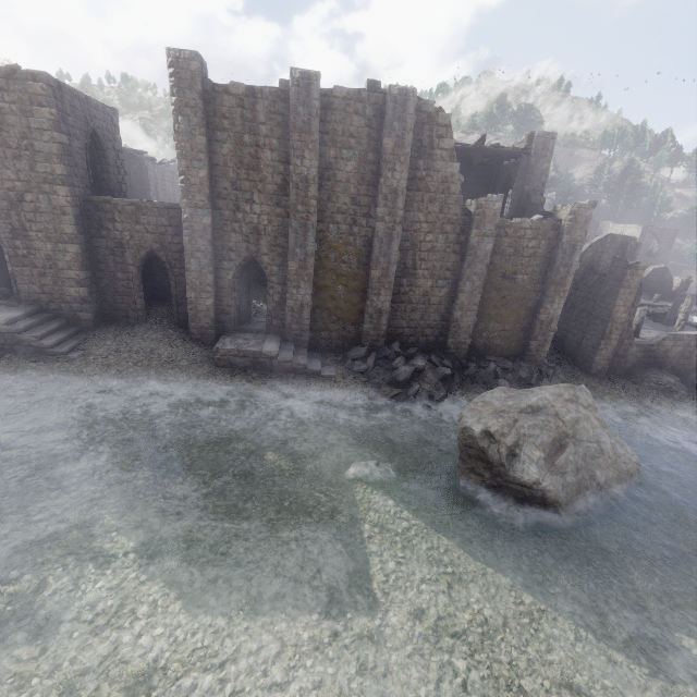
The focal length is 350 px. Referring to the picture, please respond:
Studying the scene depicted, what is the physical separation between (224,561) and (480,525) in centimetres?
794

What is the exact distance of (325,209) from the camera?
56.4 feet

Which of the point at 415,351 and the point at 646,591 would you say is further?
the point at 415,351

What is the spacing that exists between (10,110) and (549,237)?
999 inches

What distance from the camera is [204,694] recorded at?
668 cm

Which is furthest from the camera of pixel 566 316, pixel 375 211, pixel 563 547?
pixel 566 316

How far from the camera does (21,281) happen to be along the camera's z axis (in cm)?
1669

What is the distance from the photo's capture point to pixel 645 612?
9.39 metres

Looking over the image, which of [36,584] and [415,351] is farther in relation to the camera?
[415,351]

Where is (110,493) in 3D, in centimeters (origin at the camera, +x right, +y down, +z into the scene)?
(-719, 439, 1053)

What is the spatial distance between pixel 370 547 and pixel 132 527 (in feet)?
22.0

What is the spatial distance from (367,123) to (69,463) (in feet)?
58.6

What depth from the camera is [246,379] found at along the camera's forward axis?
55.2 feet

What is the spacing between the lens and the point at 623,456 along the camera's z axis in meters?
14.2

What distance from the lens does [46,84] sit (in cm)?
1414

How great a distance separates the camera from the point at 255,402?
15.6 meters

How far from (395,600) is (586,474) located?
8609mm

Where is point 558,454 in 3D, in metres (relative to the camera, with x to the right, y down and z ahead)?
(7.45, 3.77, 12.38)

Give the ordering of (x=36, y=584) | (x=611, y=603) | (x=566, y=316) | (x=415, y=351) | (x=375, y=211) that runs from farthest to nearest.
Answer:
(x=566, y=316)
(x=415, y=351)
(x=375, y=211)
(x=611, y=603)
(x=36, y=584)

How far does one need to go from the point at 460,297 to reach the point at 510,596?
13.7m

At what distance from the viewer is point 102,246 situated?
17531mm

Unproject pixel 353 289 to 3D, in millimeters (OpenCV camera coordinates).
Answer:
(263, -3191, 18734)

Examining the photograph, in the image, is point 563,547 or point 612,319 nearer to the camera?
point 563,547
